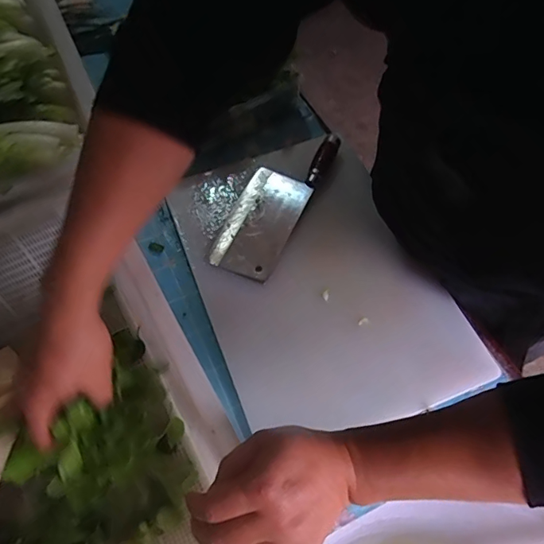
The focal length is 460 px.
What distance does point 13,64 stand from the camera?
619 mm

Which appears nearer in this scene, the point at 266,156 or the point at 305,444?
the point at 305,444

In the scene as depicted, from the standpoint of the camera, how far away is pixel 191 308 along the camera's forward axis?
66.0 centimetres

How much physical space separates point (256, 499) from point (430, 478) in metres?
0.144

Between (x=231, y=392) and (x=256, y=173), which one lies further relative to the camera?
(x=256, y=173)

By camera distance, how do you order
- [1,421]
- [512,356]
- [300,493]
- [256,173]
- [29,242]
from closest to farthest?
[300,493], [1,421], [29,242], [512,356], [256,173]

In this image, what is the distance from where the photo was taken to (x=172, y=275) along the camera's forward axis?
685mm

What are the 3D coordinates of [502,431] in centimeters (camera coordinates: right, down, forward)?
(18.8, 13.0, 37.8)

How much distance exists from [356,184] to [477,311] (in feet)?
0.960

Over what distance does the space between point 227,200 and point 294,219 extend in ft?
0.376

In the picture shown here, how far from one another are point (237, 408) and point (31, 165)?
0.378 m

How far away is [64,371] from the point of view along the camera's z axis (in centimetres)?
40.6

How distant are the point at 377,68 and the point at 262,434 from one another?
159.2 cm

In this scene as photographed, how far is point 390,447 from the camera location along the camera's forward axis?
40.2 cm

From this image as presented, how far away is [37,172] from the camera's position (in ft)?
1.739

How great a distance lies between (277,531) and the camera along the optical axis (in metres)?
0.347

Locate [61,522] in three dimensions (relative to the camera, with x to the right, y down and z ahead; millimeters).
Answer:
(-227, 271, 500)

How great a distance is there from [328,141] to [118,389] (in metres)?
0.513

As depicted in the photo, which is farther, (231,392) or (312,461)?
(231,392)

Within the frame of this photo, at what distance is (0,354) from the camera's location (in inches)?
22.84

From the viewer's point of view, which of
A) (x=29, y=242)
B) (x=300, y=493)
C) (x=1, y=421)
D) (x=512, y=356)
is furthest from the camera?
(x=512, y=356)

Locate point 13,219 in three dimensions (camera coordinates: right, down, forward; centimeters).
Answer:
(-29.7, -6.0, 53.3)

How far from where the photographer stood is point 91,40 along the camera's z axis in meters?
0.990
